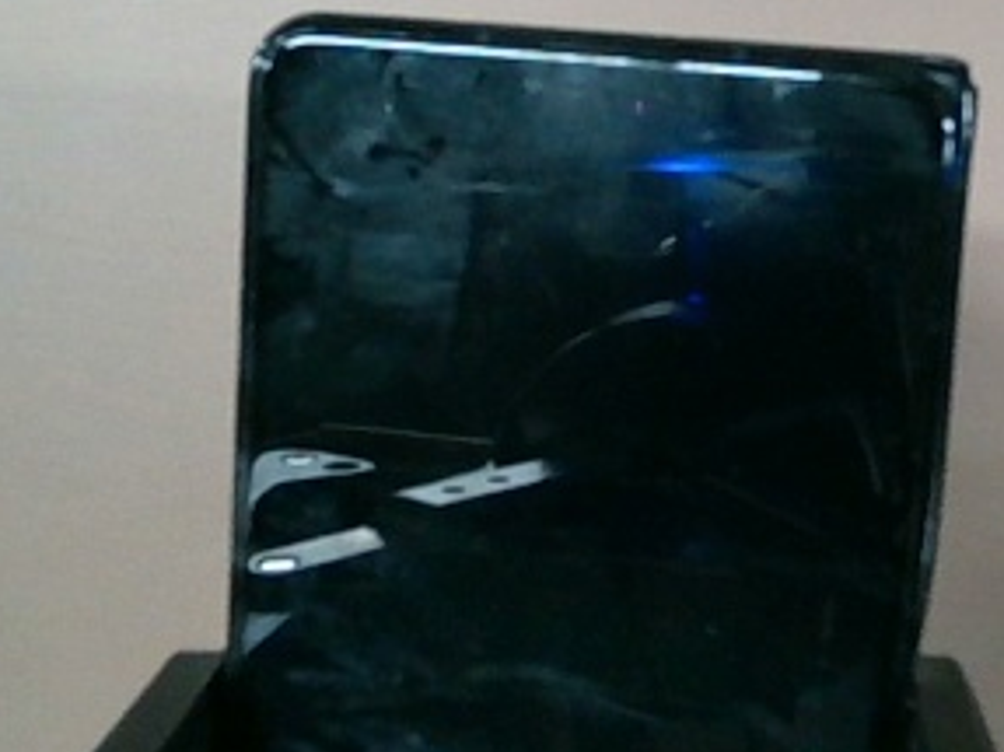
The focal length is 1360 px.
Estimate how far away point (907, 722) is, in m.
0.14
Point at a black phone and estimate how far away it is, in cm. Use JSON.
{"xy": [603, 302], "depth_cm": 13.3}
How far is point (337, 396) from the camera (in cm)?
13.6
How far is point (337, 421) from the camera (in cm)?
13.6
